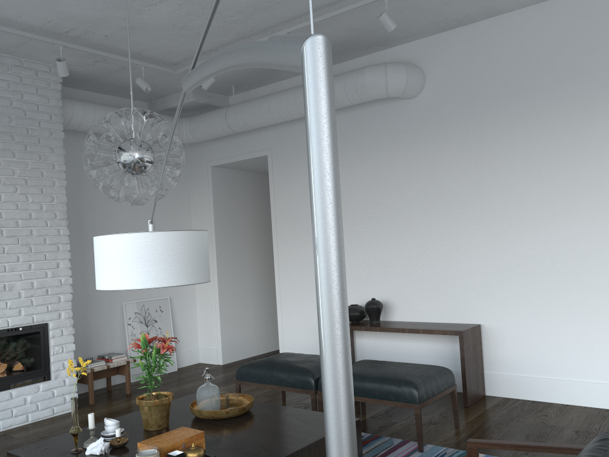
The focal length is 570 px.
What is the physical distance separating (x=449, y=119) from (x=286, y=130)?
191 centimetres

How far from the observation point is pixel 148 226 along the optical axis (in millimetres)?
2231

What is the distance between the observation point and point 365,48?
215 inches

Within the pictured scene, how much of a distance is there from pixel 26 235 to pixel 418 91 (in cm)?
373

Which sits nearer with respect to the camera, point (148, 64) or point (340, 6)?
point (340, 6)

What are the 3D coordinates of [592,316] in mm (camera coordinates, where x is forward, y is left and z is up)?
(4403, -2225, -681)

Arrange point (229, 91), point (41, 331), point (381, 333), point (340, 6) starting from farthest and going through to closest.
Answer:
point (229, 91)
point (381, 333)
point (41, 331)
point (340, 6)

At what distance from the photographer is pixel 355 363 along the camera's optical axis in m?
4.34

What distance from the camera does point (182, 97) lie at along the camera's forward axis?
1.17 m

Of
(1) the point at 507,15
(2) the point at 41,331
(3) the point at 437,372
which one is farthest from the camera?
(2) the point at 41,331

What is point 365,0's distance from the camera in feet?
13.9

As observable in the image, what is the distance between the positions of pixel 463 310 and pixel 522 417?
1.08 meters

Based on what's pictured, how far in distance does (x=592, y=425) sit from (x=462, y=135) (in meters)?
2.52

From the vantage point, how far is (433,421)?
4.31 metres

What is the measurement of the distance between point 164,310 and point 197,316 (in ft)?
1.81

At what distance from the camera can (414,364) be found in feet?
13.7

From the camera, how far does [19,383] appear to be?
16.4 ft

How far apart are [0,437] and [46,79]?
123 inches

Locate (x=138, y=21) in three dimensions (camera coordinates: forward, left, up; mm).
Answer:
(4512, 1302, 1624)

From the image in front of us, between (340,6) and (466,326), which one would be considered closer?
(340,6)

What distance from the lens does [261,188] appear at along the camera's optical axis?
7.76 metres

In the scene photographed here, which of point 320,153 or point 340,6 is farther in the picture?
point 340,6

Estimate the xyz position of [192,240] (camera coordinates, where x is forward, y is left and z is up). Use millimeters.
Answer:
(2126, 414, -44)
